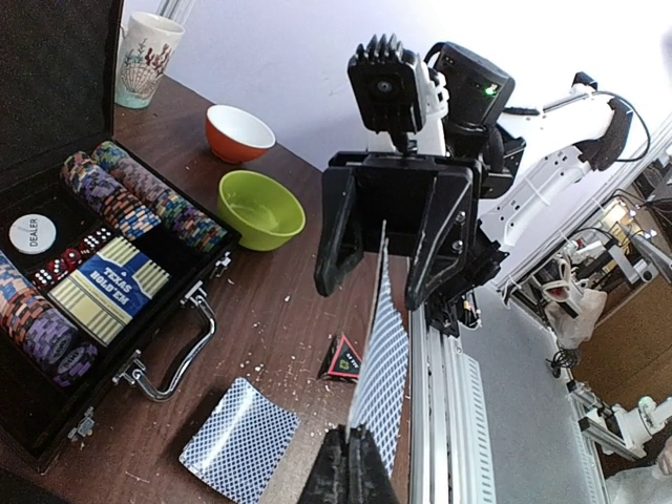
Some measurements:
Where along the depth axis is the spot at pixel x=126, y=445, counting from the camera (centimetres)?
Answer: 19.3 cm
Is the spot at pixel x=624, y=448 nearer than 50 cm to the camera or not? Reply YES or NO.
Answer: NO
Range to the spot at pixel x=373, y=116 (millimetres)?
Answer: 180 mm
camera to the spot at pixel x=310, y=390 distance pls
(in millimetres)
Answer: 328 mm
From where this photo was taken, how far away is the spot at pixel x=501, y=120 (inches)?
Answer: 12.8 in
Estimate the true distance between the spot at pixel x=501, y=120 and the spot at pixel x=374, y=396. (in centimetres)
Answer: 32.2 cm
